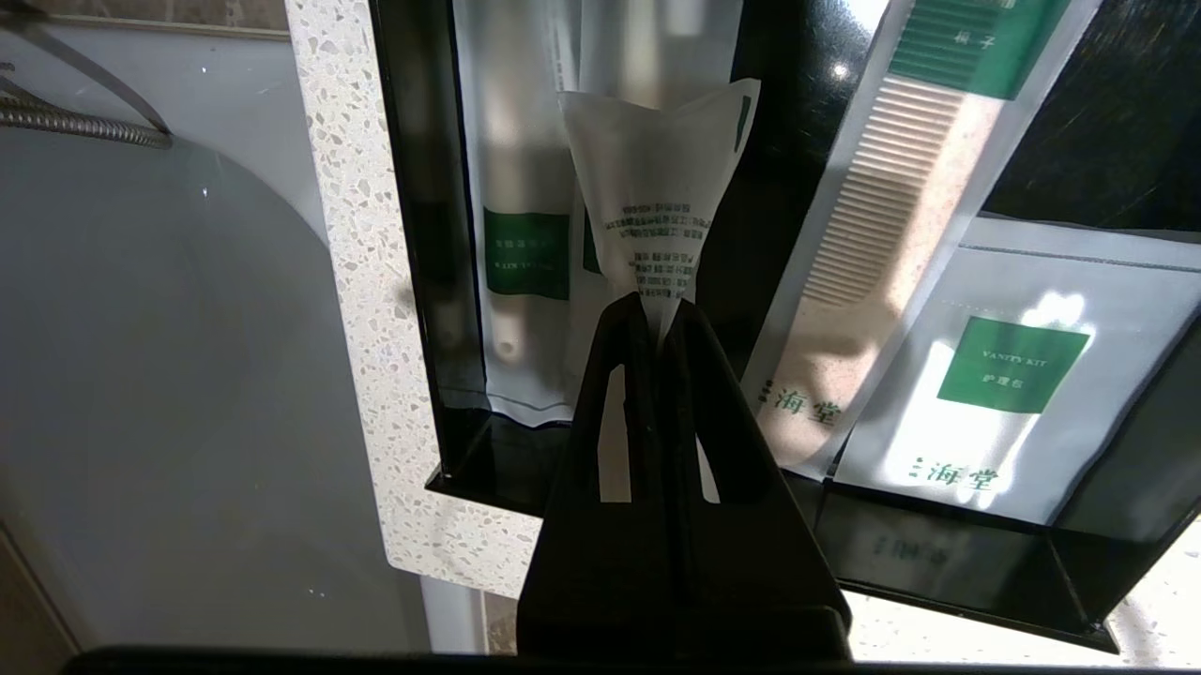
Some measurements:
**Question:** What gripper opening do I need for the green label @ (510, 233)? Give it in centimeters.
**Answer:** roughly 2.7 centimeters

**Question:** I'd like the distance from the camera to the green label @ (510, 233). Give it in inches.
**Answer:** roughly 7.2 inches

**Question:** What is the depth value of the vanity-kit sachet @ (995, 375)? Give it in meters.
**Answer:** roughly 0.170 meters

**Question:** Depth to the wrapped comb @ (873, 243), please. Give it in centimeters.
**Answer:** roughly 16.2 centimeters

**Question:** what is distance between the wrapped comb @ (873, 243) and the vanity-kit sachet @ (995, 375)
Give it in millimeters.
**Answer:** roughly 53 millimeters

